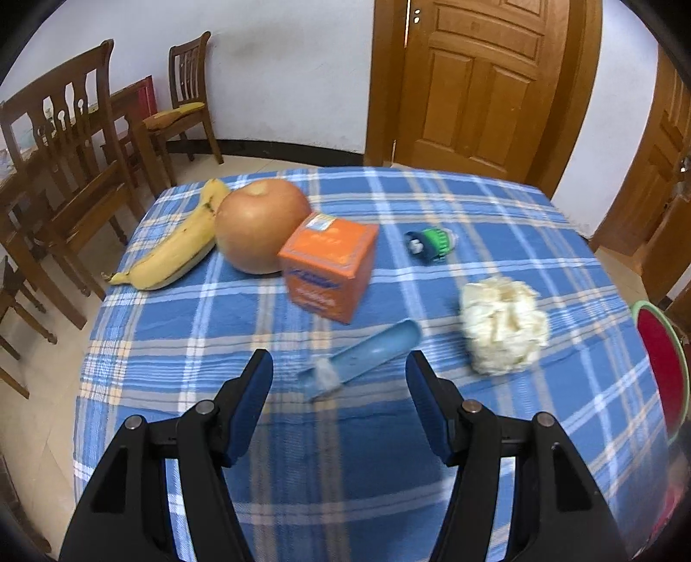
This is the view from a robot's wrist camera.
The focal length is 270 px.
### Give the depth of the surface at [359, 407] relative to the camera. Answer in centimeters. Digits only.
14

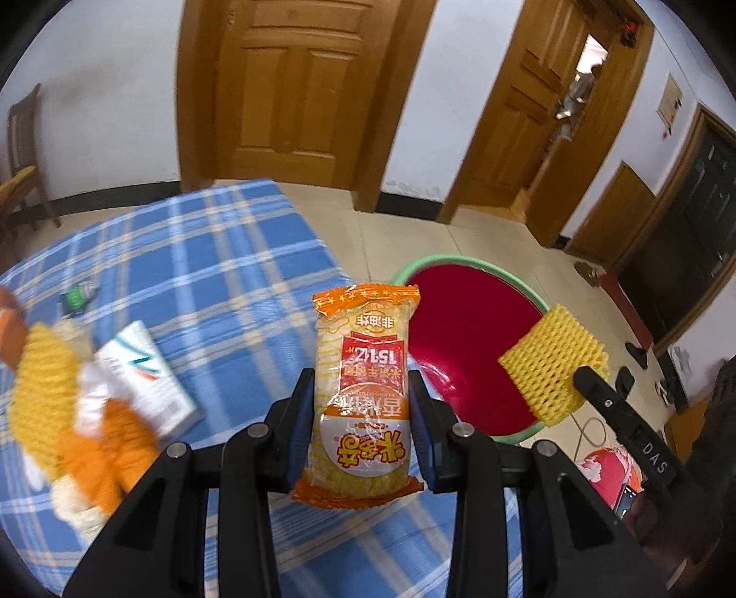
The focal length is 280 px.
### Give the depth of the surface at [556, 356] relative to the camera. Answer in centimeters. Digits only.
18

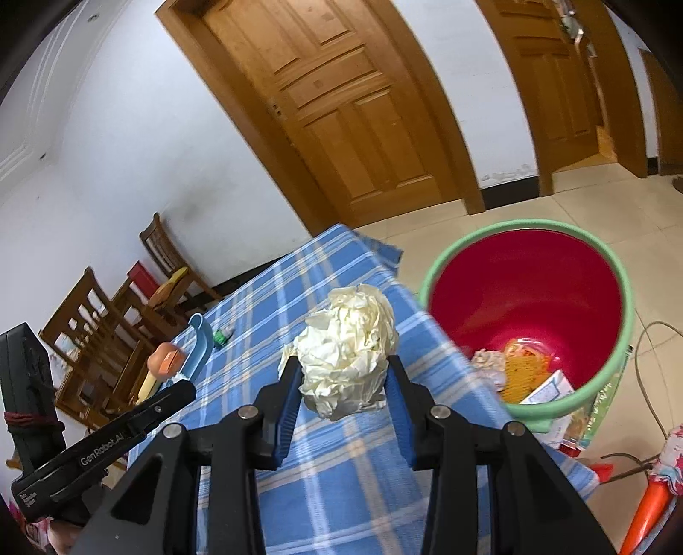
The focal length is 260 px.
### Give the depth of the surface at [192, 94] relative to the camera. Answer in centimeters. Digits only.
92

